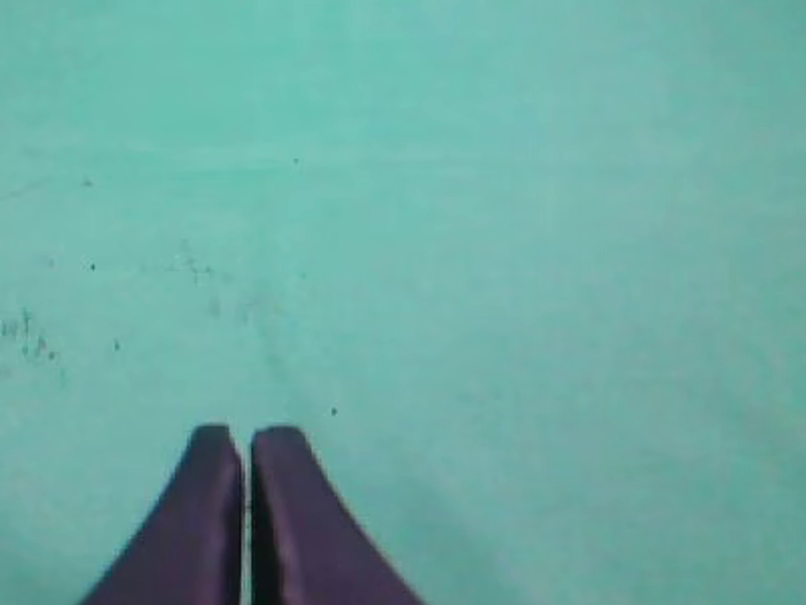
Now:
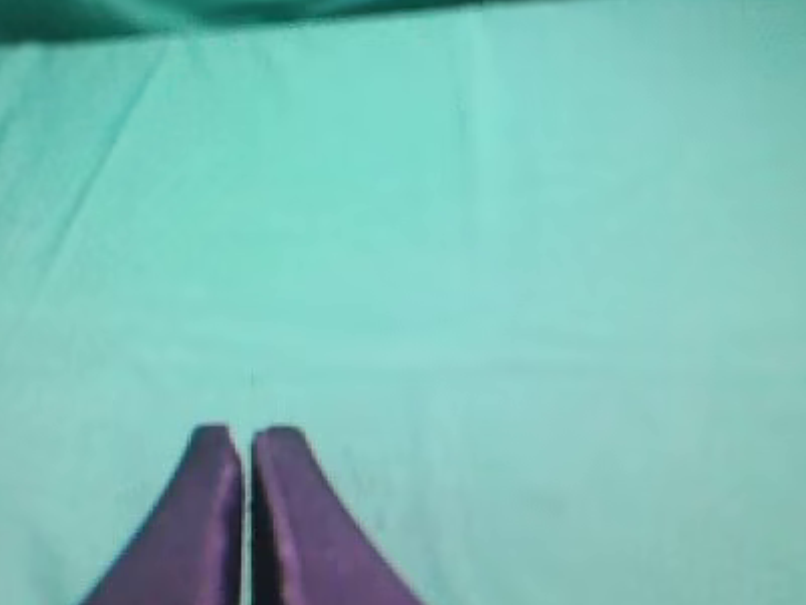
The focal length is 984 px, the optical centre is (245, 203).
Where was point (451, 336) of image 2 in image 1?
[302, 137]
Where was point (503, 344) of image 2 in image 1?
[356, 142]
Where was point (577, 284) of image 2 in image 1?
[438, 86]
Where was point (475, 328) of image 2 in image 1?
[328, 129]
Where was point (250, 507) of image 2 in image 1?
on the gripper
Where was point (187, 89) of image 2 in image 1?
out of view
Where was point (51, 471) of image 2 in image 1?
out of view
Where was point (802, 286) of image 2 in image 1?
[667, 81]
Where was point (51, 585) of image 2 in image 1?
out of view
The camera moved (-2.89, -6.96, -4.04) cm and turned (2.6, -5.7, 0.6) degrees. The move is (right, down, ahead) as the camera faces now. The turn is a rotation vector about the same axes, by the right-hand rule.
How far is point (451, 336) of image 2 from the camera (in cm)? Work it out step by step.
In image 1: (302, 137)
Lens distortion: small
Corrected for the turn = (302, 137) rotated by (-2.6, 5.7, -0.6) degrees = (400, 180)
Shift in y = 180 - 336 = -156 px
Pixels from centre = 180 - 203 = -23 px
Depth = (focal length * move down - pixels from centre * move ahead) / shift = (984 * (-6.96) - (-23) * (-4.04)) / (-156) = (-6848.64 - 92.92) / (-156) = -6941.56 / (-156) = 44.5 cm
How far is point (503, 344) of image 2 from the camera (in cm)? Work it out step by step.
In image 1: (356, 142)
Lens distortion: small
Corrected for the turn = (356, 142) rotated by (-2.6, 5.7, -0.6) degrees = (456, 184)
Shift in y = 184 - 344 = -160 px
Pixels from centre = 184 - 203 = -19 px
Depth = (focal length * move down - pixels from centre * move ahead) / shift = (984 * (-6.96) - (-19) * (-4.04)) / (-160) = (-6848.64 - 76.76) / (-160) = -6925.4 / (-160) = 43.3 cm
